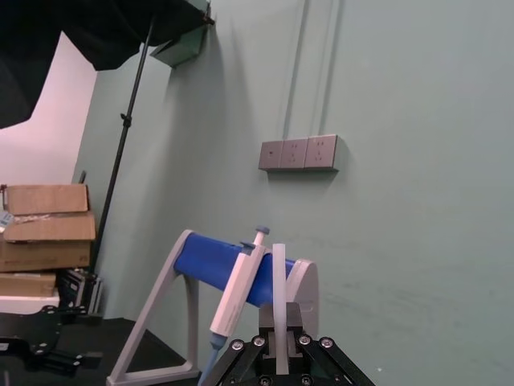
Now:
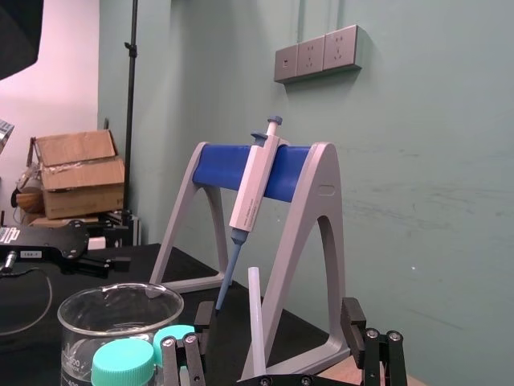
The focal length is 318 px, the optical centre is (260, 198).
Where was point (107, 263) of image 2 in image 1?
[77, 360]
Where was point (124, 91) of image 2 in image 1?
[108, 148]
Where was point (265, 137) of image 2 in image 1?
[253, 247]
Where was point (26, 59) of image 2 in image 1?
[20, 115]
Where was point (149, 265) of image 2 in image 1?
[114, 350]
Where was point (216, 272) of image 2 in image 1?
[183, 360]
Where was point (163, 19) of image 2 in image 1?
[159, 92]
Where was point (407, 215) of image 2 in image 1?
[375, 314]
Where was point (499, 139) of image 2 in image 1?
[456, 254]
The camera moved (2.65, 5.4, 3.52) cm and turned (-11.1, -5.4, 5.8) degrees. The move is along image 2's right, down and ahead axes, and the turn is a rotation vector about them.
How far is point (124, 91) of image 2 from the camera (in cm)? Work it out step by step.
Match in image 1: (108, 148)
Lens distortion: small
Without the rotation = (108, 148) rotated by (11.1, 5.4, -5.8) degrees = (130, 100)
Shift in y = 100 − 91 = 9 px, too small to triangulate
Estimated depth ≈ 199.5 cm
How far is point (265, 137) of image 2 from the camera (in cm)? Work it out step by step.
Match in image 1: (253, 247)
Lens distortion: small
Without the rotation = (253, 247) rotated by (11.1, 5.4, -5.8) degrees = (285, 184)
Shift in y = 184 − 137 = 47 px
Pixels from centre = 184 − 198 = -14 px
Depth = (focal length × move down − pixels from centre × move ahead) ÷ shift = (318 × 5.4 − (-14) × 3.52) ÷ 47 = (1717.2 − (-49.28)) ÷ 47 = 1766.48 ÷ 47 = 37.6 cm
